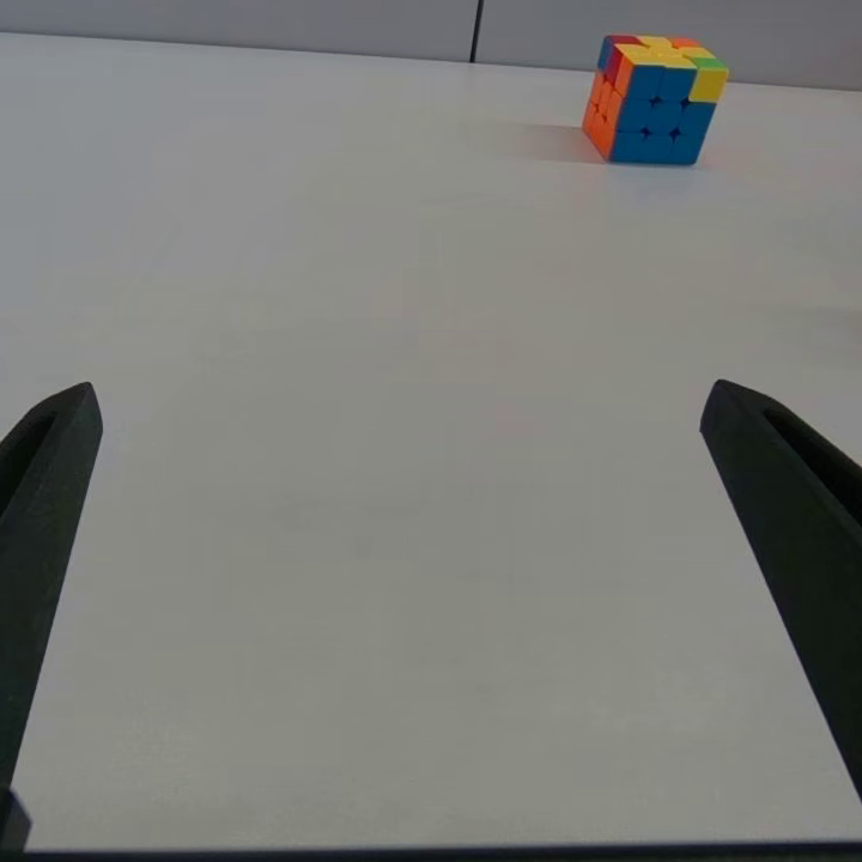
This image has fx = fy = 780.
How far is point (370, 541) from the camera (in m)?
0.23
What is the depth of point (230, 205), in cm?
39.1
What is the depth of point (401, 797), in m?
0.18
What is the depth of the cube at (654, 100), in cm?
45.0
